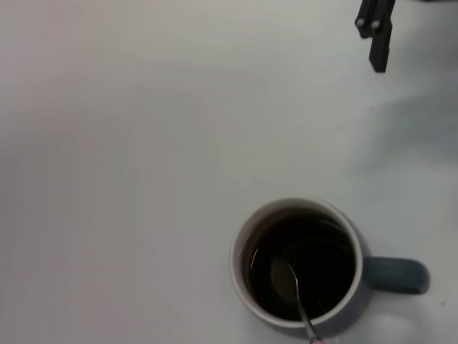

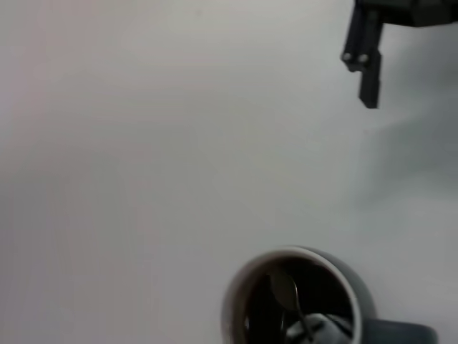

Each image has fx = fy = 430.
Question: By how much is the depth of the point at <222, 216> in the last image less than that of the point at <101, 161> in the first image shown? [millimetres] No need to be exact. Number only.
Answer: 87

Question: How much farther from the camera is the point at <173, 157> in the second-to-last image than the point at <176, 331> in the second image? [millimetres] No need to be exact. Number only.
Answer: 79

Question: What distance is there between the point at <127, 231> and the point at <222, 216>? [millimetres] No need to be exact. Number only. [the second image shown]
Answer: 93

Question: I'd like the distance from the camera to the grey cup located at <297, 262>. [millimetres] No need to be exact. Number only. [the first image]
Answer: 335

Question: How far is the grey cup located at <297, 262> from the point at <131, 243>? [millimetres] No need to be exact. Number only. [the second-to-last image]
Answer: 160

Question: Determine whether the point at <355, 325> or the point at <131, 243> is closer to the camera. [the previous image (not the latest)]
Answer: point at <355, 325>

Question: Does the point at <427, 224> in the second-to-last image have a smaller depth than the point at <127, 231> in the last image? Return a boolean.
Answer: true

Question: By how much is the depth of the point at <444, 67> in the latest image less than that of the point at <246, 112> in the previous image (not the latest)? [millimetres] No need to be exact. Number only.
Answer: 81

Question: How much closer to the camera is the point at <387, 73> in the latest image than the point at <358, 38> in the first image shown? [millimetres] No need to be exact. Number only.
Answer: 60

